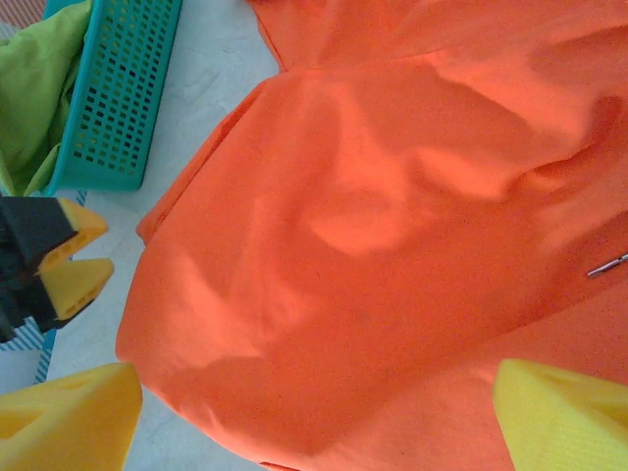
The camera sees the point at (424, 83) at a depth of 8.6 in.
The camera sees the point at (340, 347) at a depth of 9.4 in.
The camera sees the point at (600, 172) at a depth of 6.8 in.
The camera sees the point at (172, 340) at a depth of 12.6 in.
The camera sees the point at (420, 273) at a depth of 8.6 in.
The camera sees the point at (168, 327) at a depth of 12.6 in.
